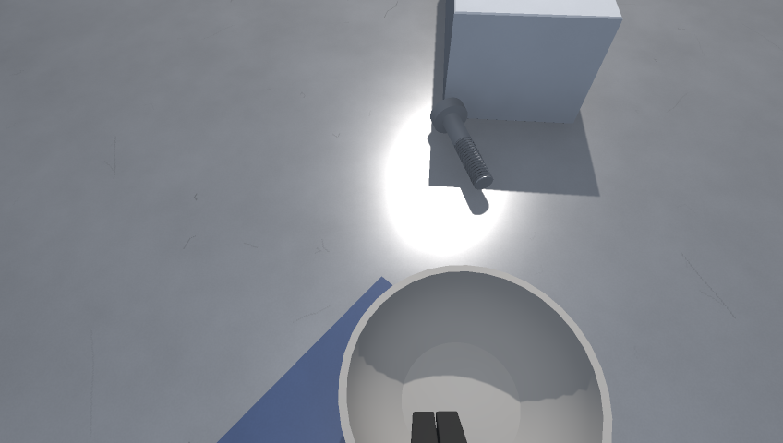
Could you tell me the side and height adjustment to line the gripper up with the bolt @ (x=468, y=153)?
Right: 2.6 cm, then up: 10.0 cm.
Need to know: does aligning with the bowl @ (x=472, y=363) require a leftward move of the jaws? Answer yes or no.
No.
Is the gap between the fingertips and point (x=659, y=58) smaller than 59 cm? Answer yes or no.
Yes.
What direction, left or right, puts the gripper in line with point (x=543, y=65)?
Right.
How much should the hand move in the plane normal to the approach direction to point right at point (x=580, y=300)?
Right: 7.7 cm, then up: 2.8 cm.
Teleop check: in the wrist view, should I jog up or down to line up with the bowl @ (x=472, y=363), and how far?
Up: 0.7 cm.
